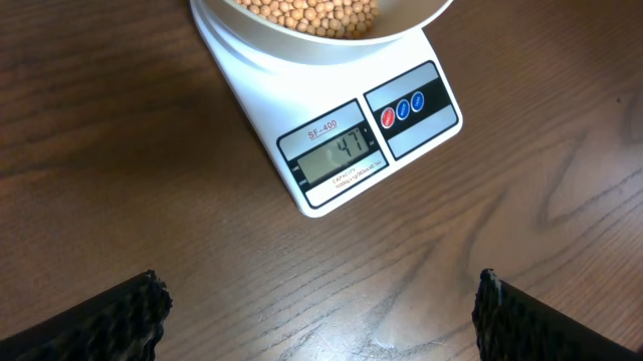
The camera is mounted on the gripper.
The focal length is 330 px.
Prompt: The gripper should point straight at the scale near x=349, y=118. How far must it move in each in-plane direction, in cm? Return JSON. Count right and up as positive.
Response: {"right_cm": 1.8, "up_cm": 1.0}

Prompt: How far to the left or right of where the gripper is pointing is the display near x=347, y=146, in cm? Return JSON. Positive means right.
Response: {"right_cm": 1.7}

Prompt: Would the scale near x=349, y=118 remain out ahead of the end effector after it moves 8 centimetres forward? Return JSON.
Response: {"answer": true}

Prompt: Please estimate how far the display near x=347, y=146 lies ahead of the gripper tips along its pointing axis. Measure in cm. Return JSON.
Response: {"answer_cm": 14.7}

